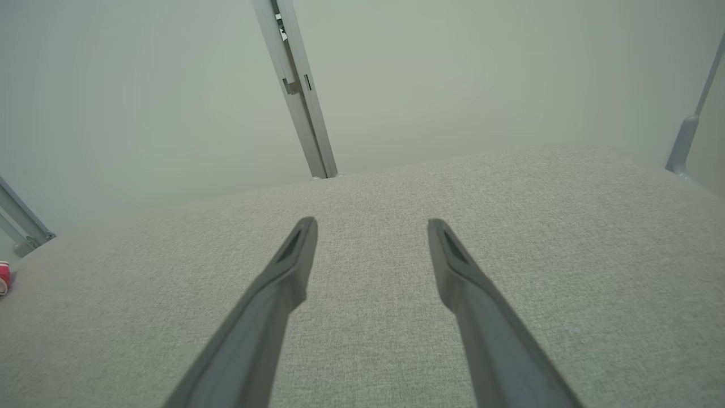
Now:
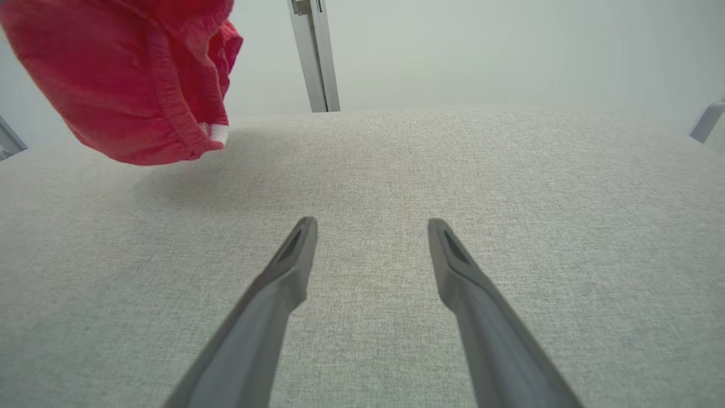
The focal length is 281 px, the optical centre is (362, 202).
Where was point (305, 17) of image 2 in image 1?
[297, 96]
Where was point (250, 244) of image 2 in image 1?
hidden
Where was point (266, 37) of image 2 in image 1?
[265, 122]
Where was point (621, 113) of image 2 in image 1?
[596, 142]
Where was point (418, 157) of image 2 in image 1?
[413, 219]
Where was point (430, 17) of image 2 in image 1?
[407, 82]
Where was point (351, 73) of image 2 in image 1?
[345, 140]
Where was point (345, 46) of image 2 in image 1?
[336, 118]
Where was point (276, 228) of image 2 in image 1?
hidden
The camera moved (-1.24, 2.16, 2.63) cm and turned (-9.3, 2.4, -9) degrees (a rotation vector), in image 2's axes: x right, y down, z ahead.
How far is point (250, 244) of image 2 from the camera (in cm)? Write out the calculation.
Same point in image 1: hidden, so can't triangulate
Estimated depth ≈ 21.0 cm
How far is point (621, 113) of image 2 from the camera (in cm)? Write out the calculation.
Same point in image 1: (596, 142)
Lens distortion: too large to triangulate
Estimated depth ≈ 33.7 cm
